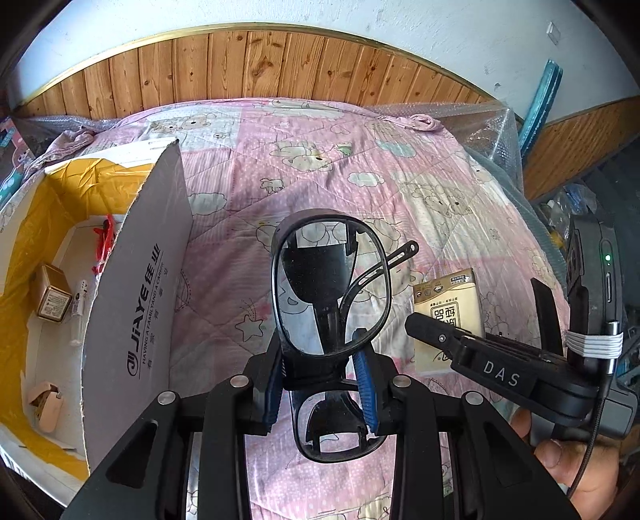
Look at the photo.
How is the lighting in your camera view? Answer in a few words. Bright and mostly even
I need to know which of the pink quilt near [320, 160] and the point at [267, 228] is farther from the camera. the pink quilt near [320, 160]
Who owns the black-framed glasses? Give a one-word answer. Unknown
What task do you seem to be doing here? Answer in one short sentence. You seem to be handling a pair of black-framed glasses with the gripper, perhaps to put them in the open box.
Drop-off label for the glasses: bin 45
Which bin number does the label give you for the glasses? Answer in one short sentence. The label says the glasses go in bin 45.
